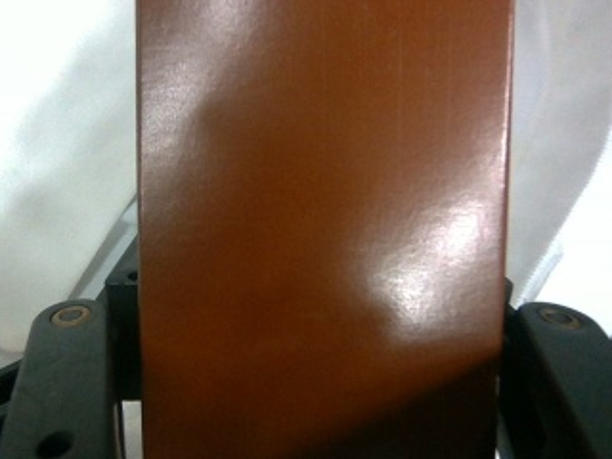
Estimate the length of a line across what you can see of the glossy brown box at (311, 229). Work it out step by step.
Real size ≈ 6.0 cm
Opposite edges: (140, 229), (505, 229)
Size in the image = 505 − 140 = 365 px
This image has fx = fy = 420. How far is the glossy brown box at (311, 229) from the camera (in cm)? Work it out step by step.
Depth = focal length × real size / size in the image = 420 × 6.0 / 365 = 6.9 cm
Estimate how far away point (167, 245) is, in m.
0.07
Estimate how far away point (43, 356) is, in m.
0.06
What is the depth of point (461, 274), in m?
0.07
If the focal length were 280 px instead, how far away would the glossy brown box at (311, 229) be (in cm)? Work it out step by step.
Depth = focal length × real size / size in the image = 280 × 6.0 / 365 = 4.6 cm
